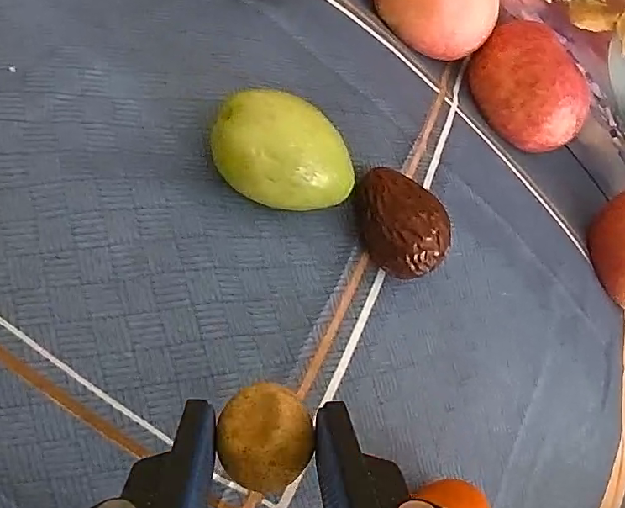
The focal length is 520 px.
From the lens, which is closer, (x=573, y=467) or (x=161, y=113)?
(x=161, y=113)

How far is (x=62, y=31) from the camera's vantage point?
0.162m

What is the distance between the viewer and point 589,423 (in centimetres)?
24.6

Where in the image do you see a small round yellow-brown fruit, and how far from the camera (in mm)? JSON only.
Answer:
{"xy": [265, 447], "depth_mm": 109}

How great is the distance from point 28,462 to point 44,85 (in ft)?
0.398

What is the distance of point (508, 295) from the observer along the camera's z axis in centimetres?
23.9

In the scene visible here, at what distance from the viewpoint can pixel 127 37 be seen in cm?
17.6

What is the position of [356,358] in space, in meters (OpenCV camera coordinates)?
(0.016, 0.037, 0.183)

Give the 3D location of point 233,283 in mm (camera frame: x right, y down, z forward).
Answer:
(-26, 9, 167)

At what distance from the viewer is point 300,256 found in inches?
7.27

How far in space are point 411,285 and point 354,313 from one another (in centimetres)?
3.2

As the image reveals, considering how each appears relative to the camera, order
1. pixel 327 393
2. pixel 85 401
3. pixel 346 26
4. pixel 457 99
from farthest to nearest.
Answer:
pixel 457 99 > pixel 346 26 > pixel 327 393 > pixel 85 401

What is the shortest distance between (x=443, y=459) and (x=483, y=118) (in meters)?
0.193

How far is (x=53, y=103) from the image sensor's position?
15.2 cm

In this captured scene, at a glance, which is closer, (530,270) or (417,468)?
(417,468)

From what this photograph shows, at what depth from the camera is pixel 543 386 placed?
233 mm

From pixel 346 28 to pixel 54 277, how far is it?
0.187 metres

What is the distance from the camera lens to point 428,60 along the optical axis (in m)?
0.273
